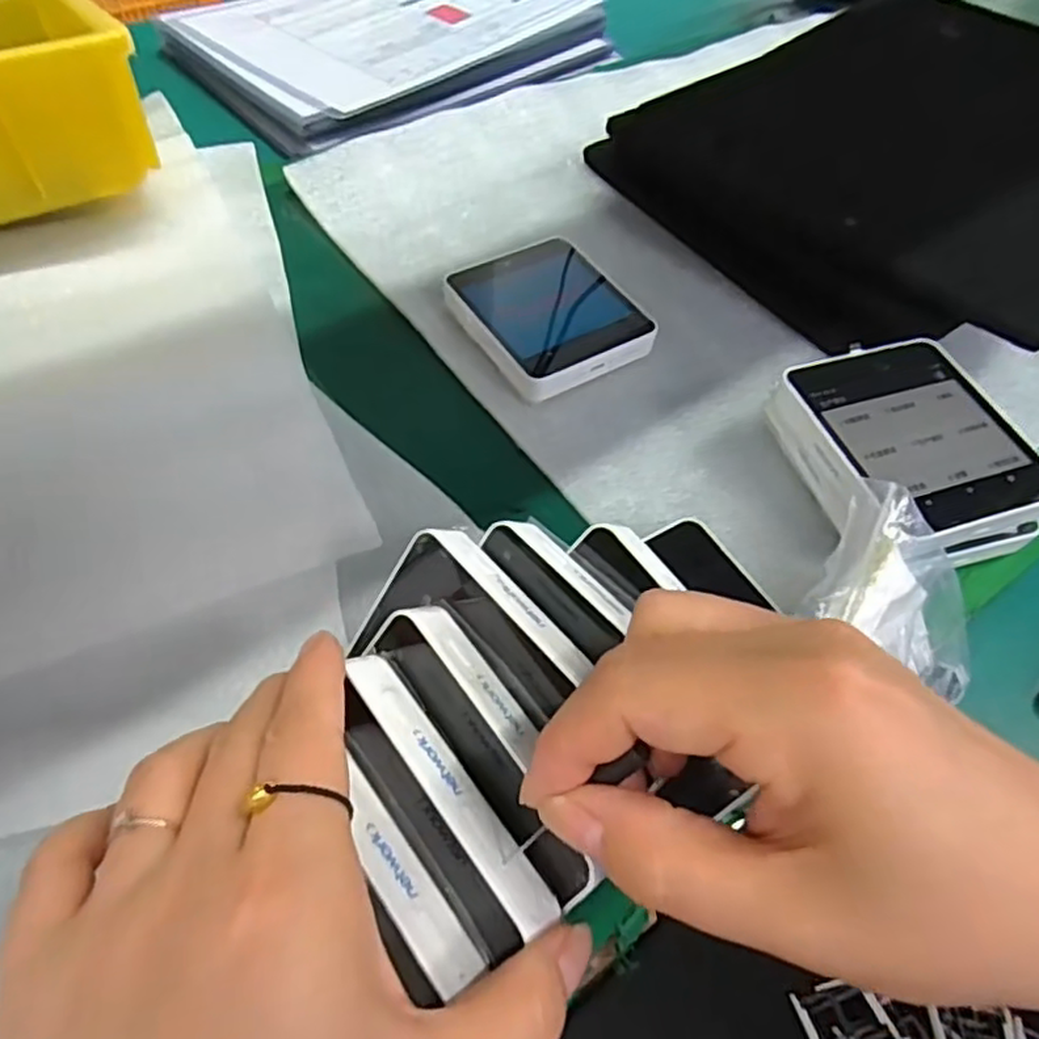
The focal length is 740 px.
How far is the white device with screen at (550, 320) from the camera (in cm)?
40.8
